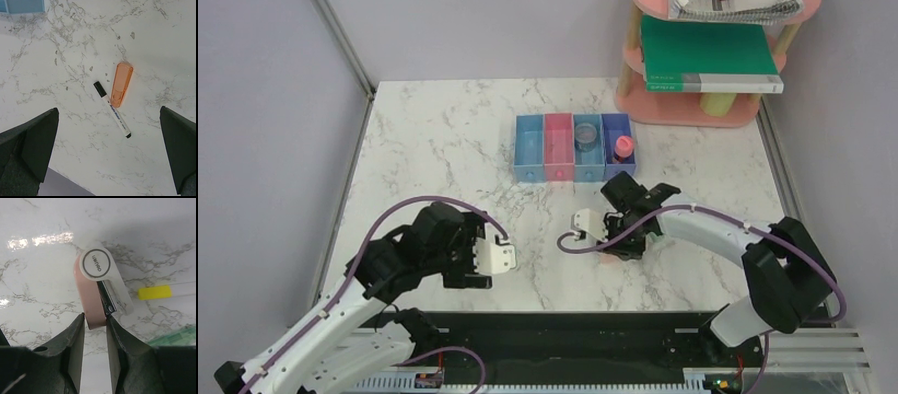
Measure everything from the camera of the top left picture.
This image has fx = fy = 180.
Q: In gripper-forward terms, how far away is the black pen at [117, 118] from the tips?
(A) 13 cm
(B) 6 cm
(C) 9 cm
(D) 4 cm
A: (C) 9 cm
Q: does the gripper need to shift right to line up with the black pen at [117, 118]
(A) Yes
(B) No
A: (A) Yes
